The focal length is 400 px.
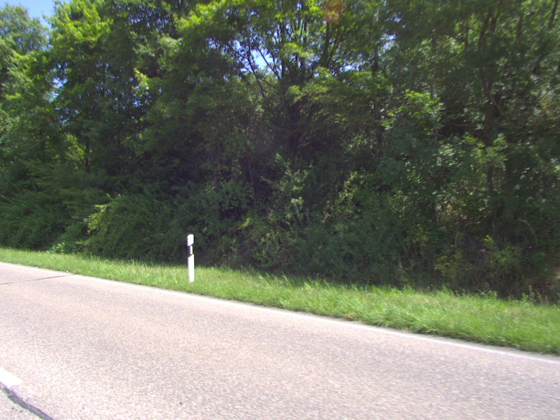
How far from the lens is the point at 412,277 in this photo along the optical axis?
33.0 feet

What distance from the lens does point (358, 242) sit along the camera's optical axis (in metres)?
11.0

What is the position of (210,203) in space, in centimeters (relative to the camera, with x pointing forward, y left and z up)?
(1324, 234, 20)

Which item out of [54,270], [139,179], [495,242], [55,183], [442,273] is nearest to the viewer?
[495,242]

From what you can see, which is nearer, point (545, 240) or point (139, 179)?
point (545, 240)

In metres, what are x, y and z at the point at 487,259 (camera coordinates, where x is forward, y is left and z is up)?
(9.75, -4.72, -1.11)

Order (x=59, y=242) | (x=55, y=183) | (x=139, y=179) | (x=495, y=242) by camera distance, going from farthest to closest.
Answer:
(x=55, y=183), (x=59, y=242), (x=139, y=179), (x=495, y=242)

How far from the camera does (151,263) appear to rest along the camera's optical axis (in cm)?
1432

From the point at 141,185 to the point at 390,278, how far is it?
12.4 m

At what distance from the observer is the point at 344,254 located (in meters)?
11.4

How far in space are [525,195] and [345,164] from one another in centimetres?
510

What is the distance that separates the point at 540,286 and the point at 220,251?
8300 mm

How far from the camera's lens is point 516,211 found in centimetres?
1096

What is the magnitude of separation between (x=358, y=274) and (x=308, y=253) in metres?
1.51

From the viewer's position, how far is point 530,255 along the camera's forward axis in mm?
9116

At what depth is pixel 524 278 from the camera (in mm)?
9006

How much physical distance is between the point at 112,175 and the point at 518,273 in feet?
65.3

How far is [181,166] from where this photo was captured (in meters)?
19.6

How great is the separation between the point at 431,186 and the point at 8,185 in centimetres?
2428

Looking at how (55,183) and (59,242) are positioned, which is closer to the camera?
(59,242)

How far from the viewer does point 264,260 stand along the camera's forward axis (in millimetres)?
12185

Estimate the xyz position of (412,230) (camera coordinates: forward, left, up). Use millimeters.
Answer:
(11582, -3634, -558)
